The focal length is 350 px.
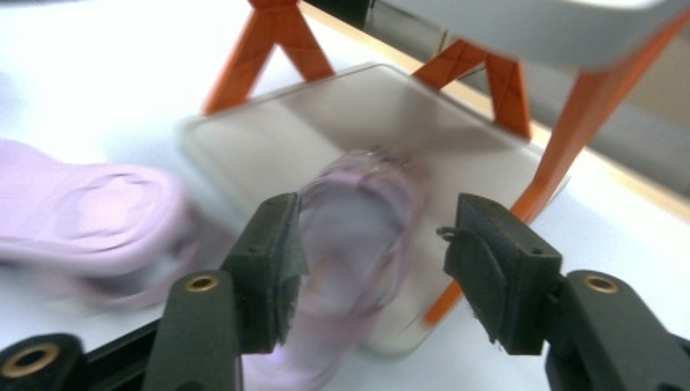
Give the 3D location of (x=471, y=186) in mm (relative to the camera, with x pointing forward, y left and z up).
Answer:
(286, -103, 8)

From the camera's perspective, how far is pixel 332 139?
0.299 metres

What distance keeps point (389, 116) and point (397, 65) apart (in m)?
0.114

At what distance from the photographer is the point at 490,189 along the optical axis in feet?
0.940

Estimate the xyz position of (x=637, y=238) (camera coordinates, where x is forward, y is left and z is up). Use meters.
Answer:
(0.277, -0.232, -0.033)

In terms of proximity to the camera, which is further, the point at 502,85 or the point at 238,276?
the point at 502,85

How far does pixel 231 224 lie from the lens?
234mm

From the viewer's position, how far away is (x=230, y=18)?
1.493ft

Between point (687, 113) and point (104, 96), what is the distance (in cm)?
183.4

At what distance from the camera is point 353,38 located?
474mm

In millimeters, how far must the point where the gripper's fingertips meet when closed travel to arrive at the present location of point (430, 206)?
159

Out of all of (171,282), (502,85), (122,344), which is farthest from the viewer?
(502,85)

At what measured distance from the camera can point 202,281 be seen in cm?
7.0

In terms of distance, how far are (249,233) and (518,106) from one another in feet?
1.073

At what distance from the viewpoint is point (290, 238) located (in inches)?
3.54

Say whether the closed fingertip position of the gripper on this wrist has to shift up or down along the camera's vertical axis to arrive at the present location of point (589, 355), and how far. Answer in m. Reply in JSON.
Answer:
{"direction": "down", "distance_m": 0.017}

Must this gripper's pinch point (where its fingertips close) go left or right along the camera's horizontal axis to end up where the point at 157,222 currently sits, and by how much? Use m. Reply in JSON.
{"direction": "left", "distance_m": 0.087}

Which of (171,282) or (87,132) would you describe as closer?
(171,282)

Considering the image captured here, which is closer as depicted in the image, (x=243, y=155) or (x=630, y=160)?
(x=243, y=155)

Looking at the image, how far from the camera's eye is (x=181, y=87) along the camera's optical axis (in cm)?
33.5

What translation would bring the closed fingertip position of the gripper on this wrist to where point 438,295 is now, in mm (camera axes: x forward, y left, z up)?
(94, -47, -50)

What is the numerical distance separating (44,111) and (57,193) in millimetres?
187

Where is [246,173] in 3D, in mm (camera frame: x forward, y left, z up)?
(256, 70, 17)

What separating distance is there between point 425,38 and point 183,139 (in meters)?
2.053

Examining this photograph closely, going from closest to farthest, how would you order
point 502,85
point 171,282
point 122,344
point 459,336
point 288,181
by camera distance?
point 122,344
point 171,282
point 459,336
point 288,181
point 502,85

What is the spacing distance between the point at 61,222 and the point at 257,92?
9.14 inches

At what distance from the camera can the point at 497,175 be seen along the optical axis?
0.987ft
